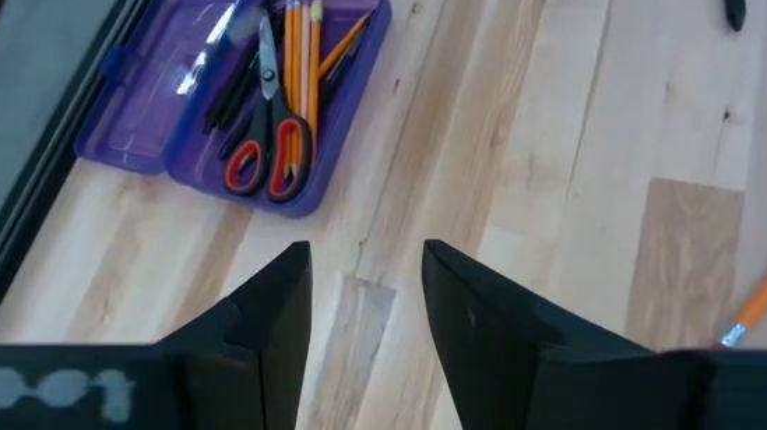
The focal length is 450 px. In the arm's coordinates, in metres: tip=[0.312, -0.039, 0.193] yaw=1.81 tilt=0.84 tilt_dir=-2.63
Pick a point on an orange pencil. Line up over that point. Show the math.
Orange pencil: pixel (738, 331)
Spot straight below the gripper: (440, 346)
Offset right in the image ≈ 0.154 m
Offset up in the image ≈ 0.000 m
Image right, in the arm's axes = (cos(yaw), sin(yaw)) = (cos(1.81), sin(1.81)) = (-0.237, 0.972)
Image up, in the arm's axes = (-sin(yaw), cos(yaw)) = (-0.972, -0.237)
Move = offset right · image right + offset up · image up = 0.154 · (-0.237, 0.972) + 0.000 · (-0.972, -0.237) = (-0.036, 0.150) m
Target = tip + move = (0.312, -0.039) + (-0.036, 0.150) = (0.276, 0.111) m
Distance to move = √((-0.036)² + 0.150²) = 0.154 m
Lined up to begin with (within 0.02 m)? 0.154 ≥ 0.02, so no
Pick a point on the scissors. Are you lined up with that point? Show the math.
Scissors: pixel (263, 148)
Spot straight below the gripper: (440, 346)
Offset right in the image ≈ -0.118 m
Offset up in the image ≈ 0.147 m
Image right, in the arm's axes = (cos(yaw), sin(yaw)) = (cos(1.81), sin(1.81)) = (-0.237, 0.972)
Image up, in the arm's axes = (-sin(yaw), cos(yaw)) = (-0.972, -0.237)
Move = offset right · image right + offset up · image up = -0.118 · (-0.237, 0.972) + 0.147 · (-0.972, -0.237) = (-0.115, -0.150) m
Target = tip + move = (0.312, -0.039) + (-0.115, -0.150) = (0.197, -0.189) m
Distance to move = √((-0.115)² + (-0.150)²) = 0.189 m
Lined up (within 0.02 m)? 0.189 ≥ 0.02, so no
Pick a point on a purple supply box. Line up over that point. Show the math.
Purple supply box: pixel (141, 136)
Spot straight below the gripper: (440, 346)
Offset right in the image ≈ -0.263 m
Offset up in the image ≈ 0.201 m
Image right, in the arm's axes = (cos(yaw), sin(yaw)) = (cos(1.81), sin(1.81)) = (-0.237, 0.972)
Image up, in the arm's axes = (-sin(yaw), cos(yaw)) = (-0.972, -0.237)
Move = offset right · image right + offset up · image up = -0.263 · (-0.237, 0.972) + 0.201 · (-0.972, -0.237) = (-0.133, -0.303) m
Target = tip + move = (0.312, -0.039) + (-0.133, -0.303) = (0.179, -0.342) m
Distance to move = √((-0.133)² + (-0.303)²) = 0.331 m
Lined up to begin with (within 0.02 m)? 0.331 ≥ 0.02, so no
